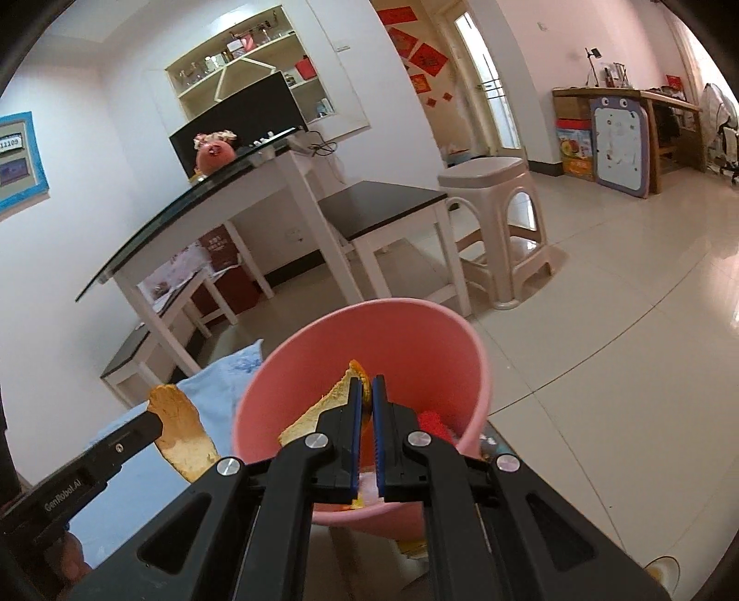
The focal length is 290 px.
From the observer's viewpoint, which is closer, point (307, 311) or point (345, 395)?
point (345, 395)

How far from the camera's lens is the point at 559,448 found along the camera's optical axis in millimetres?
498

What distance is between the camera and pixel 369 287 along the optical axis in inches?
56.56

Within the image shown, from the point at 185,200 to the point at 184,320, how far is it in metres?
1.460

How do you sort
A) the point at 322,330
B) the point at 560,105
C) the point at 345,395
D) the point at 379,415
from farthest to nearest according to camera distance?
the point at 560,105, the point at 322,330, the point at 345,395, the point at 379,415

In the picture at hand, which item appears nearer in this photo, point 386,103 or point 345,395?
point 345,395

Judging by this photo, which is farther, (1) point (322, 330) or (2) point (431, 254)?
(2) point (431, 254)

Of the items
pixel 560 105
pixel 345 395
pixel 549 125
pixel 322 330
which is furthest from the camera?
pixel 549 125

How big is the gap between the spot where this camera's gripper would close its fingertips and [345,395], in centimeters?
1.7

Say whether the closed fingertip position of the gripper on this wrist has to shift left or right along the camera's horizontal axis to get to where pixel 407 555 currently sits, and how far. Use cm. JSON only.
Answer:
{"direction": "right", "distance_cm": 5.4}

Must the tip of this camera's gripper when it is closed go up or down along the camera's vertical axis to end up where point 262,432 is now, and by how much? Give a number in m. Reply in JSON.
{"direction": "down", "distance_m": 0.079}

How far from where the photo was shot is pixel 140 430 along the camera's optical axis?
120 millimetres

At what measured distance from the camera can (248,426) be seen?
23.2 cm

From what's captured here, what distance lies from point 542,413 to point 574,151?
2140mm

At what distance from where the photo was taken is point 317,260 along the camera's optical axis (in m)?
1.909

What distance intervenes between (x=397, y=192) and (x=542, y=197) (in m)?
1.291

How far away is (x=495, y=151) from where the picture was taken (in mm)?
2639

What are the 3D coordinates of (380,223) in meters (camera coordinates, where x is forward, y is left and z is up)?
(0.736, -0.036, 0.239)

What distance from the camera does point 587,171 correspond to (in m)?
1.501

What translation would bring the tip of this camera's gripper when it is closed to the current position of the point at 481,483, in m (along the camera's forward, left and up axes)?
(-0.064, -0.031, -0.011)

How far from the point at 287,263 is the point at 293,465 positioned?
1.943m

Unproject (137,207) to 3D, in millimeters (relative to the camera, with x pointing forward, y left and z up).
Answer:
(1336, 1541, 705)

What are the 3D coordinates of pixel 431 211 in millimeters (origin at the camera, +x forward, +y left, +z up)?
(759, -182, 289)

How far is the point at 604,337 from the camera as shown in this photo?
0.649 m

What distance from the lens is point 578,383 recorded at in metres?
0.595

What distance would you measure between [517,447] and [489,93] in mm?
3249

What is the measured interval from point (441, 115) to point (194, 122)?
98.52 inches
